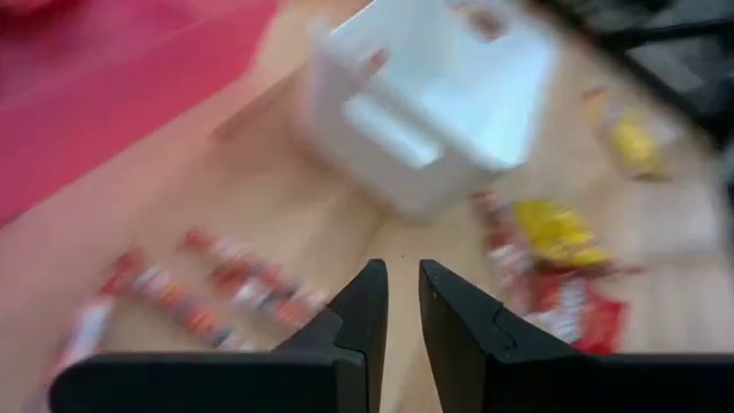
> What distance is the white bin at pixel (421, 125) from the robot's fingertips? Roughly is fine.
105 millimeters
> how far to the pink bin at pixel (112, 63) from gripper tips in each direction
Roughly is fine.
Left by 114 millimeters / up by 60 millimeters / forward by 63 millimeters
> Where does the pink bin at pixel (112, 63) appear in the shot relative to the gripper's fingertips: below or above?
Above
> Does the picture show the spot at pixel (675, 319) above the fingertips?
No
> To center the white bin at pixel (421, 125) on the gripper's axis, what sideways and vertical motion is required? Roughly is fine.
Right by 16 millimeters / up by 31 millimeters
